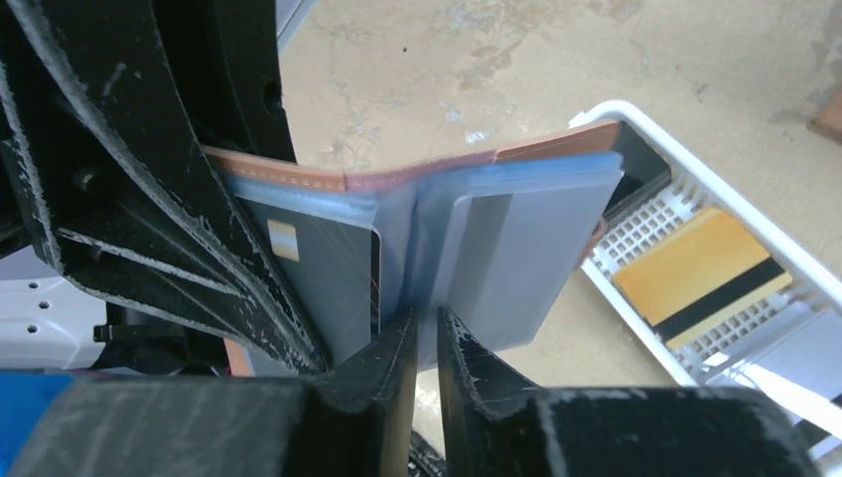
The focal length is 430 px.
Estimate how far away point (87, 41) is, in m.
0.074
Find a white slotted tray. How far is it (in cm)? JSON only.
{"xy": [697, 189], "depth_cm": 30.7}
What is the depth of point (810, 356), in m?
0.251
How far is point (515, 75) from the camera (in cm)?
41.8
